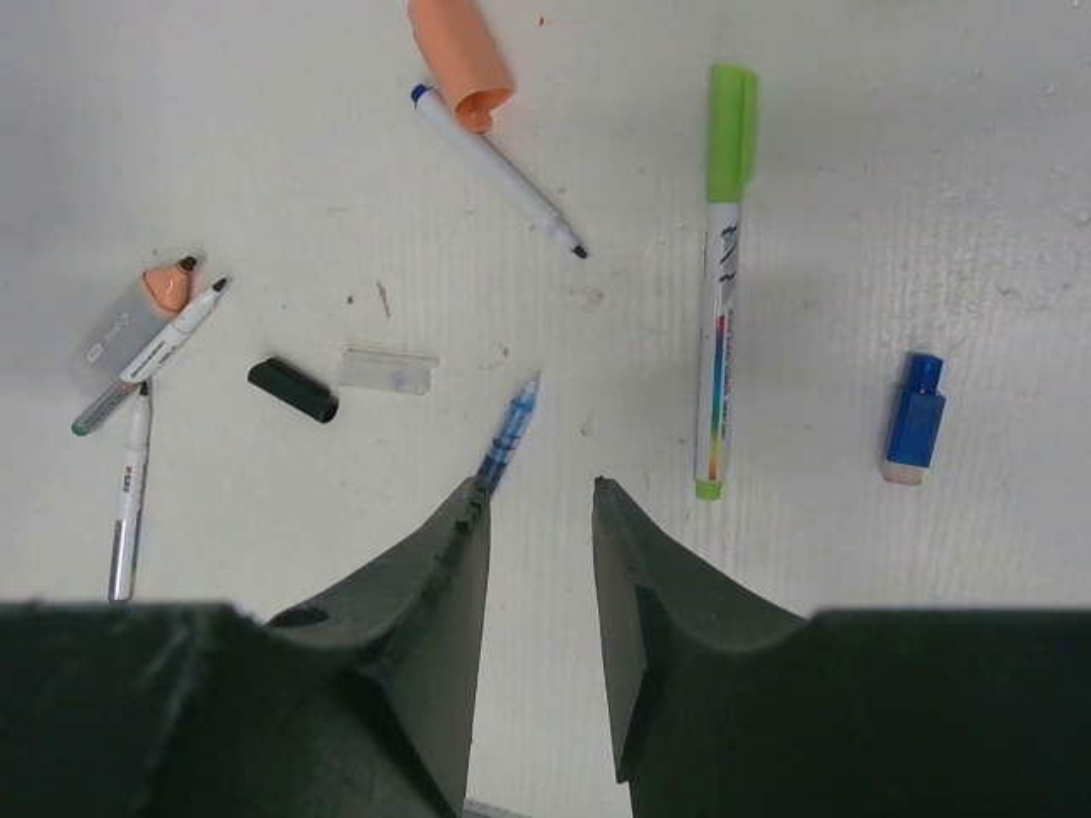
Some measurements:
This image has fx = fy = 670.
Input: Suppose the black cap located at 275,375 and a cup placed at the exact middle of the image trade positions. Which way does the cup travel, right or left?
Output: left
Input: On the horizontal interval spanning the centers of the green cap located at 733,86 and the blue cap located at 917,409, which end, right or left, is the green cap located at 733,86 at?
Output: left
Input: Were the green cap located at 733,86 swapped with the blue cap located at 917,409, would the green cap located at 733,86 move toward the left side of the frame?
Output: no
Input: A hand reaching in from which edge of the photo is less likely to knock the black cap located at 275,375, right or left?
Output: right
